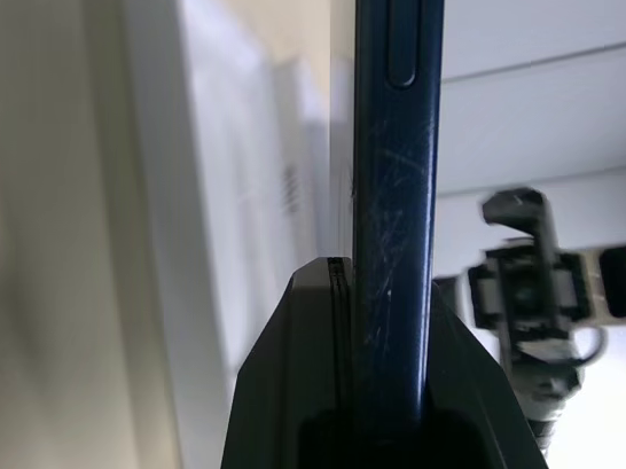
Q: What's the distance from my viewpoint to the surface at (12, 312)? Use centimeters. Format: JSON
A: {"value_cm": 9.7}
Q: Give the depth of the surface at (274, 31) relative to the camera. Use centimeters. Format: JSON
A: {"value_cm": 32.0}
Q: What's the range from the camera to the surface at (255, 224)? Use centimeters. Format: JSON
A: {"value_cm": 22.4}
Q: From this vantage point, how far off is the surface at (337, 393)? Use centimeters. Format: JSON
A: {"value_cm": 6.1}
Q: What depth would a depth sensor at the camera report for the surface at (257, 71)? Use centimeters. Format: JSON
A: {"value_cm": 26.6}
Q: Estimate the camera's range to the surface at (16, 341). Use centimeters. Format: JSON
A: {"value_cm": 9.7}
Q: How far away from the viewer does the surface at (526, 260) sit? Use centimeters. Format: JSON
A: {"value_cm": 25.3}
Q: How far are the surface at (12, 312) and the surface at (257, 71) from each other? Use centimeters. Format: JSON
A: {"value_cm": 20.7}
